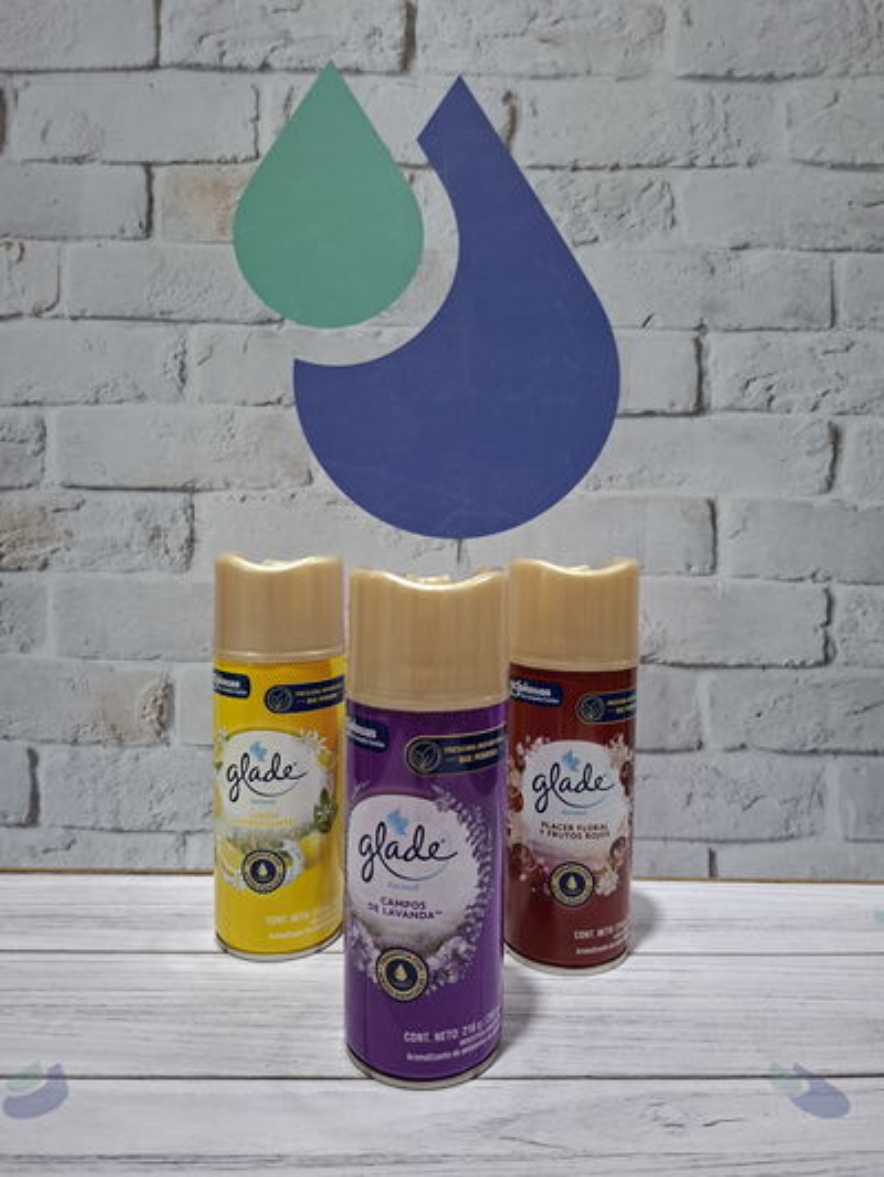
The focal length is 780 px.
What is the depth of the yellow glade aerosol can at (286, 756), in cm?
36.6
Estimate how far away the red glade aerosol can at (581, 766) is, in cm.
35.9
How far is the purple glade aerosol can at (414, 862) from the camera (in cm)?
29.0
